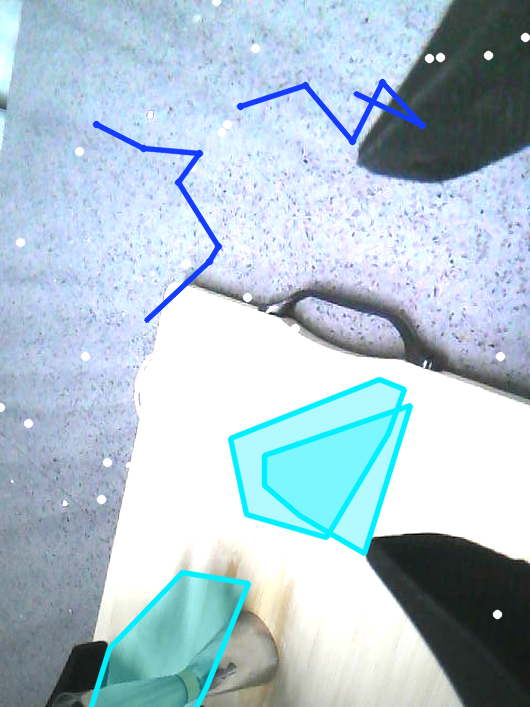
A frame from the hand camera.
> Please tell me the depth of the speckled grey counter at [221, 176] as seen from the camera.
The depth is 36.5 centimetres.
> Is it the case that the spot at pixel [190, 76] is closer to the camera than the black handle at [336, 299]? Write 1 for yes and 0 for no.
0
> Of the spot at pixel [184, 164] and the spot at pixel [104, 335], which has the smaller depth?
The spot at pixel [184, 164] is nearer.
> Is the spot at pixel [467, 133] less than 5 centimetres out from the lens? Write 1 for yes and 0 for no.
0
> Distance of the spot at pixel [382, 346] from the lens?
That's 28.5 centimetres.
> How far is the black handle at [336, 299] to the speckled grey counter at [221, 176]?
It comes to 13.4 centimetres.
